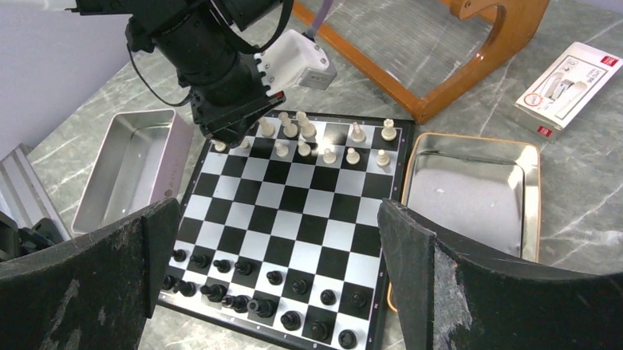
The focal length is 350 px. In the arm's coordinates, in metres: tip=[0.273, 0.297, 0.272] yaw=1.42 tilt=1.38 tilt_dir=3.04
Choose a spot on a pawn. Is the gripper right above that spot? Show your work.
Pawn: at (353, 156)
Where the gripper would land: (349, 294)
Offset right in the image ≈ 0.020 m
Offset up in the image ≈ 0.155 m
Image right, in the arm's axes = (cos(yaw), sin(yaw)) = (cos(1.42), sin(1.42)) = (0.150, 0.989)
Image up, in the arm's axes = (-sin(yaw), cos(yaw)) = (-0.989, 0.150)
Move = offset right · image right + offset up · image up = 0.020 · (0.150, 0.989) + 0.155 · (-0.989, 0.150) = (-0.150, 0.043) m
Goal = tip + move = (0.273, 0.297) + (-0.150, 0.043) = (0.123, 0.340) m
Length of the move = √((-0.150)² + 0.043²) = 0.156 m
Lined up (within 0.02 m)? 0.156 ≥ 0.02, so no
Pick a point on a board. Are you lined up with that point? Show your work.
Board: at (281, 212)
Where the gripper would land: (349, 294)
Offset right in the image ≈ -0.073 m
Offset up in the image ≈ 0.096 m
Image right, in the arm's axes = (cos(yaw), sin(yaw)) = (cos(1.42), sin(1.42)) = (0.150, 0.989)
Image up, in the arm's axes = (-sin(yaw), cos(yaw)) = (-0.989, 0.150)
Move = offset right · image right + offset up · image up = -0.073 · (0.150, 0.989) + 0.096 · (-0.989, 0.150) = (-0.106, -0.058) m
Goal = tip + move = (0.273, 0.297) + (-0.106, -0.058) = (0.167, 0.239) m
Length of the move = √((-0.106)² + (-0.058)²) = 0.121 m
Lined up (within 0.02 m)? 0.121 ≥ 0.02, so no
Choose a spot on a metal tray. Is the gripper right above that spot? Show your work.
Metal tray: at (137, 171)
Where the gripper would land: (349, 294)
Offset right in the image ≈ -0.312 m
Offset up in the image ≈ 0.194 m
Image right, in the arm's axes = (cos(yaw), sin(yaw)) = (cos(1.42), sin(1.42)) = (0.150, 0.989)
Image up, in the arm's axes = (-sin(yaw), cos(yaw)) = (-0.989, 0.150)
Move = offset right · image right + offset up · image up = -0.312 · (0.150, 0.989) + 0.194 · (-0.989, 0.150) = (-0.239, -0.279) m
Goal = tip + move = (0.273, 0.297) + (-0.239, -0.279) = (0.034, 0.018) m
Length of the move = √((-0.239)² + (-0.279)²) = 0.367 m
Lined up (within 0.02 m)? 0.367 ≥ 0.02, so no
